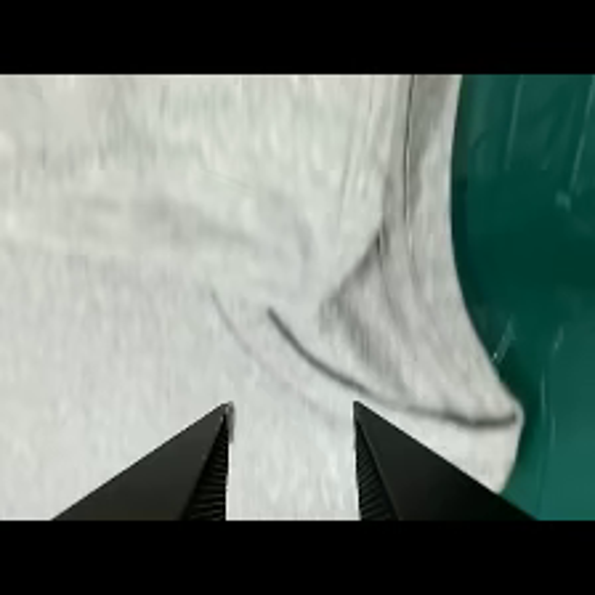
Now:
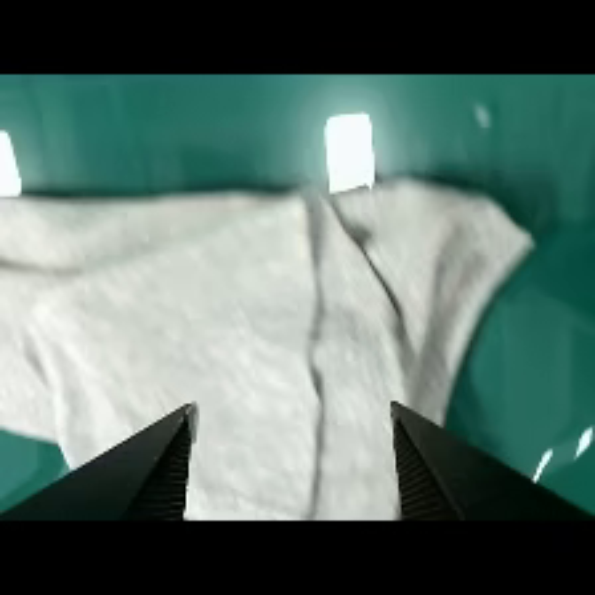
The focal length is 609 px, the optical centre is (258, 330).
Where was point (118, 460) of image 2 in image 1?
on the gripper
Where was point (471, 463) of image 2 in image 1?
on the gripper
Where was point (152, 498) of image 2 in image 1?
on the gripper
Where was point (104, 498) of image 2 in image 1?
on the gripper
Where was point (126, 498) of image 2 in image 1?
on the gripper
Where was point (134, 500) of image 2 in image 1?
on the gripper
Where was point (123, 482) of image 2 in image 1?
on the gripper
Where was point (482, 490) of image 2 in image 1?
on the gripper
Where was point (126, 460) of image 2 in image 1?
on the gripper
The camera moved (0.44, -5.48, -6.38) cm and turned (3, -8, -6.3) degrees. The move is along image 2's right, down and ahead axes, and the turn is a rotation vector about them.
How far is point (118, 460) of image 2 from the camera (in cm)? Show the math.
In image 1: it moves with the camera, so can't triangulate
Depth by eye ~ 12.6 cm
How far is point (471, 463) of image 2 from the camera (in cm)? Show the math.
In image 1: it moves with the camera, so can't triangulate
Depth by eye ~ 13.0 cm
